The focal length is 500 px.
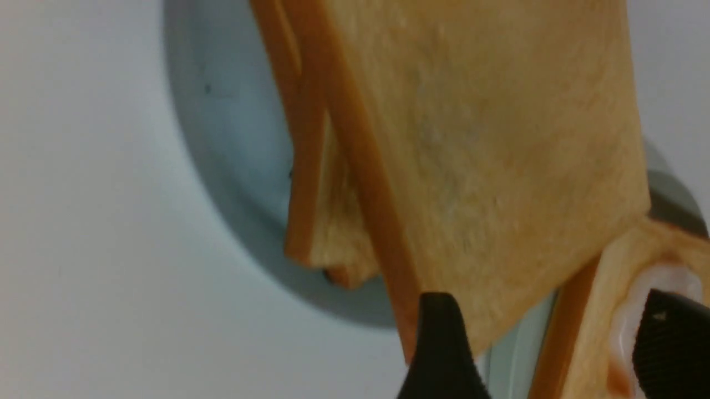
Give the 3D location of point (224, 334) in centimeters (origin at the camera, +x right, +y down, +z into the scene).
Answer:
(-4.2, 4.1, 15.8)

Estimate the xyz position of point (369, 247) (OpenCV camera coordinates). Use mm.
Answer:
(3, 12, 148)

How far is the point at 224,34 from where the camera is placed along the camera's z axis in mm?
146

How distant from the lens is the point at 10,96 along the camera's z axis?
121mm

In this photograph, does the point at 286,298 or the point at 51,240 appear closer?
the point at 51,240

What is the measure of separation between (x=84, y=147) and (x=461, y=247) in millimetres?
106

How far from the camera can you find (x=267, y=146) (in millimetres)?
158

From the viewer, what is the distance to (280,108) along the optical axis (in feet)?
0.52

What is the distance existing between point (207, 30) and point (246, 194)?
0.05m

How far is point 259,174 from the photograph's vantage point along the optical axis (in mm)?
158

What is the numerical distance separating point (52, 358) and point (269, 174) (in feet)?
0.25

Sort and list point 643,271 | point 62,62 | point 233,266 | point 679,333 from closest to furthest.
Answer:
point 679,333 → point 62,62 → point 233,266 → point 643,271

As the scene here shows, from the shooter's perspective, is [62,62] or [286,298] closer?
[62,62]

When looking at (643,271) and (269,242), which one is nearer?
(269,242)

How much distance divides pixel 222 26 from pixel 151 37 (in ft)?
0.07

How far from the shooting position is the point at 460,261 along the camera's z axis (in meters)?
0.15

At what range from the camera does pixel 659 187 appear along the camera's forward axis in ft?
0.90

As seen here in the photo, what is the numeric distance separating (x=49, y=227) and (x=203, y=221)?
3.9cm

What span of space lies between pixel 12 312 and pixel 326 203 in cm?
8.3

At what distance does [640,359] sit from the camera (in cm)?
11.5

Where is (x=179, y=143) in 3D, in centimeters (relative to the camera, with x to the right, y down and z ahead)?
(-5.1, -1.8, 14.4)

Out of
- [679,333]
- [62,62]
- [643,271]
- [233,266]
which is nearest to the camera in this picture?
[679,333]

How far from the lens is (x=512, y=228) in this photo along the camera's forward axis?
0.16m
